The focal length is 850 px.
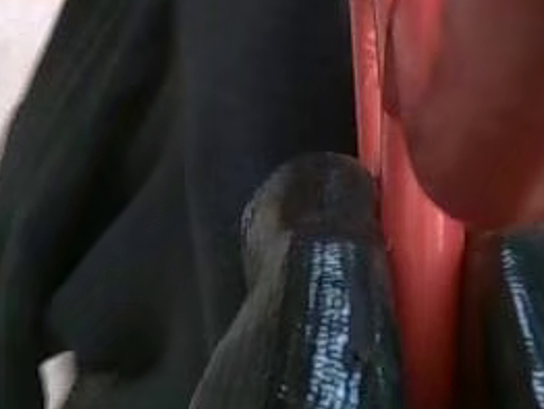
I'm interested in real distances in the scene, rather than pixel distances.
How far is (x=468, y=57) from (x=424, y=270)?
0.019 meters

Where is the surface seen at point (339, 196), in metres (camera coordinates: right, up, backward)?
(0.006, 0.001, -0.078)

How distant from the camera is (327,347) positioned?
6.4 cm

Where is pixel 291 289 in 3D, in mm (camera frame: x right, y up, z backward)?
(2, -7, -68)

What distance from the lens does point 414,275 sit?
0.243 ft

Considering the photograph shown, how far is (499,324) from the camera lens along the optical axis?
67 millimetres

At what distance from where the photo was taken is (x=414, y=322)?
73 mm

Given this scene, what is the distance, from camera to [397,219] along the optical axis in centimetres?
7.6

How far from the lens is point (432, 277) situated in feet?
0.243

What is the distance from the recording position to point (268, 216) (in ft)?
0.266

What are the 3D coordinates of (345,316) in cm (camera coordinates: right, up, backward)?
(0.6, -0.9, -6.6)

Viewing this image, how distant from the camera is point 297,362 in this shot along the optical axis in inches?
2.51

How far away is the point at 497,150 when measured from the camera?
7.1 centimetres
